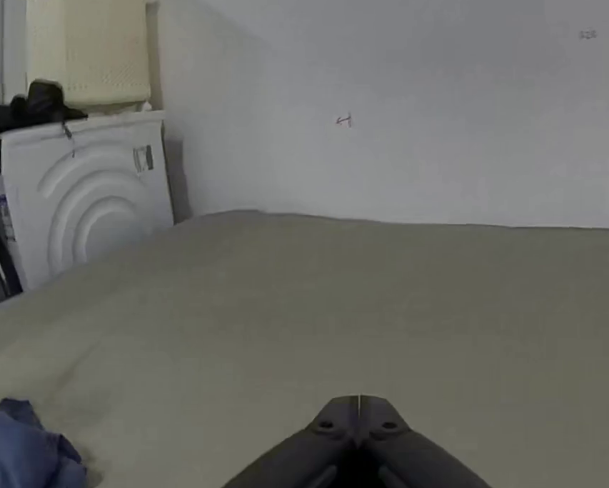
**Question:** Is the spot at pixel (31, 242) less than 40 cm away from where the picture was taken?
**Answer:** no

**Question:** Estimate depth: the spot at pixel (326, 339). (in centimetres) Number only.
**Answer:** 50.5

**Question:** Can you measure the spot at pixel (525, 296) to the spot at pixel (162, 96)? (in centimetres) Number only.
**Answer:** 132.7

